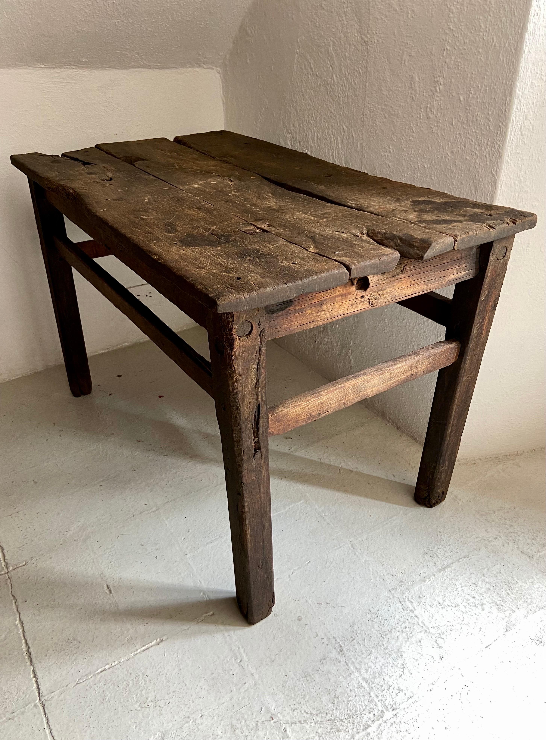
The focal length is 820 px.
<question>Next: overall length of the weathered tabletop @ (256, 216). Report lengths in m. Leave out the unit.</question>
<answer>1.19</answer>
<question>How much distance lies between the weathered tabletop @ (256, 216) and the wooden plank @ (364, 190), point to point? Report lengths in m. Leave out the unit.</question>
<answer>0.33</answer>
